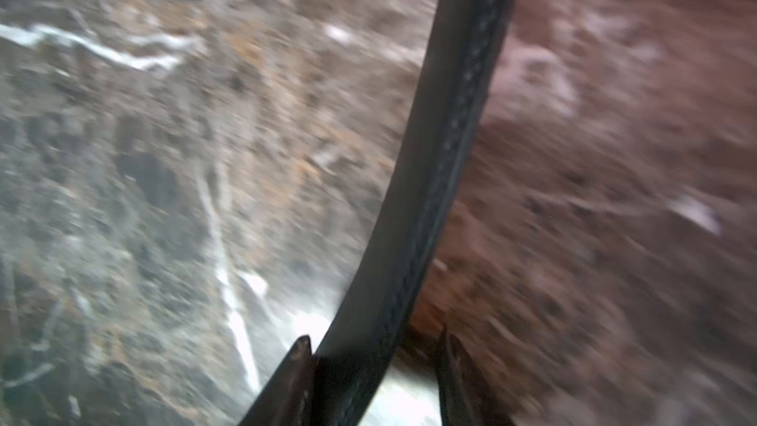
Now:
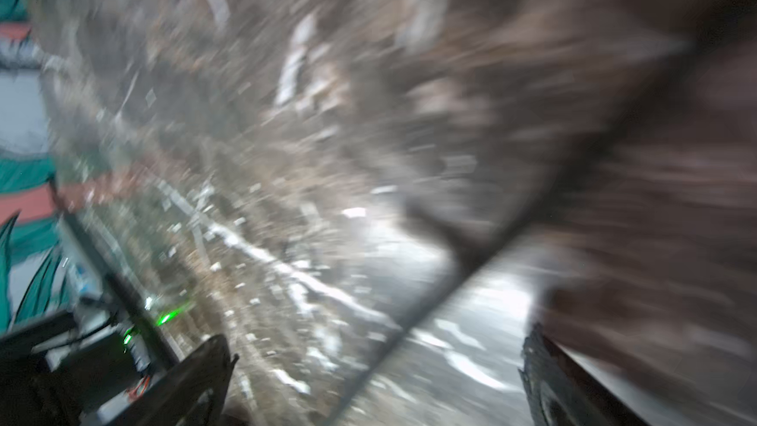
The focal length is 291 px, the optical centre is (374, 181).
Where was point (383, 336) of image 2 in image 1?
out of view
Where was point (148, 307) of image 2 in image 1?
out of view
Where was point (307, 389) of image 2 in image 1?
out of view
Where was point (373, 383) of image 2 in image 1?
out of view
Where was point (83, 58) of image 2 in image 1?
out of view
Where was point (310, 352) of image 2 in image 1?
out of view
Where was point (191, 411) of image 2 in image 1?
on the gripper
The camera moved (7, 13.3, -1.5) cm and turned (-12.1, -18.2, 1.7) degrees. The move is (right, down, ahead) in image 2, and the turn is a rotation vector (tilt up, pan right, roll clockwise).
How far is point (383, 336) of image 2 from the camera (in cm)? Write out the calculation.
Same point in image 1: out of view, so can't triangulate
Estimated depth ≈ 14.2 cm
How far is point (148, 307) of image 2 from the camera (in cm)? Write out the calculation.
Same point in image 1: out of view, so can't triangulate
Estimated depth ≈ 32.6 cm
